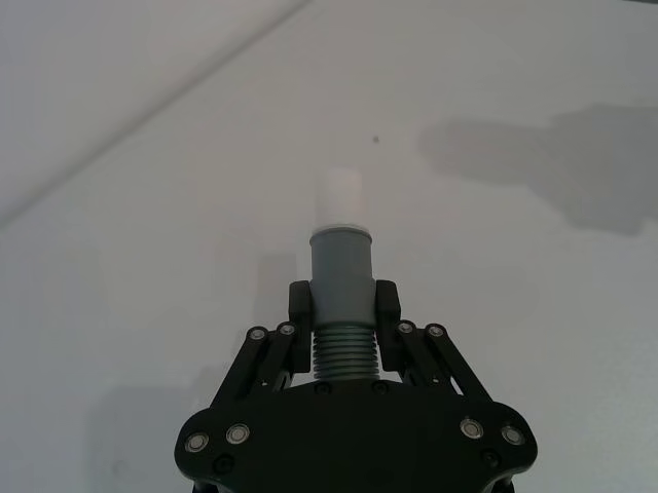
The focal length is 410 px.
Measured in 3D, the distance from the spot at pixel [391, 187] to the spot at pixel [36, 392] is 25.2 cm.
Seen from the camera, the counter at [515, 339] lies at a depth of 21.5 cm.
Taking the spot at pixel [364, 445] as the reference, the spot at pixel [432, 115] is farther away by 22.3 cm.
